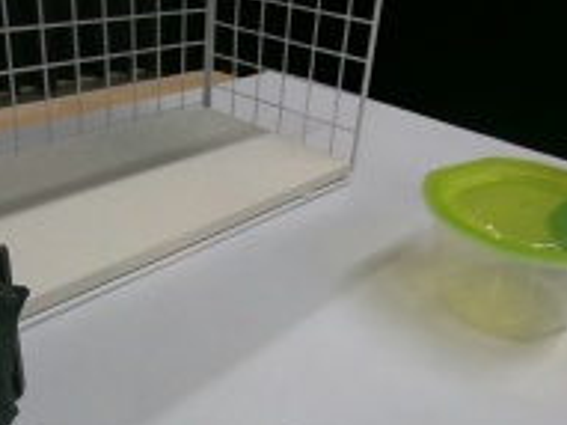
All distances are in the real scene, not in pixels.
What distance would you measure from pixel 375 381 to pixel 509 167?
159 millimetres

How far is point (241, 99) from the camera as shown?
61.3cm

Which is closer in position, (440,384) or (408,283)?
(440,384)

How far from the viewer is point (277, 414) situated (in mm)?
264

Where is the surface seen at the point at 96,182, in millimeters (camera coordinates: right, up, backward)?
(-119, 19, -407)

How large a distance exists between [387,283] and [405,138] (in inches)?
10.05

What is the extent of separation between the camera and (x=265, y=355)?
0.977 ft

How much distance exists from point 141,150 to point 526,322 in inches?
11.08

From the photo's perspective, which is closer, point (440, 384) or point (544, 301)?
point (440, 384)

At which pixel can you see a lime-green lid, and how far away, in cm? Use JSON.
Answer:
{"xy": [529, 215], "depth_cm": 35.2}

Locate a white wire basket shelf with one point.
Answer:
(295, 16)

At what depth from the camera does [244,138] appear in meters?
0.507

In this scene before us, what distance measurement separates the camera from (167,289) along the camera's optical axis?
0.337 m

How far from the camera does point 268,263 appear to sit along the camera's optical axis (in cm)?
37.2

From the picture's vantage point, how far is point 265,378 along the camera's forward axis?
0.282 m

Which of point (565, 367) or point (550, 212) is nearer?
point (565, 367)

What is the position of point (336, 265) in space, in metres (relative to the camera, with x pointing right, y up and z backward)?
(0.031, -0.032, -0.379)

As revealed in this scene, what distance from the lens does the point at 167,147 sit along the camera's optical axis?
47.2cm

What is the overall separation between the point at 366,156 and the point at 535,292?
0.242 meters
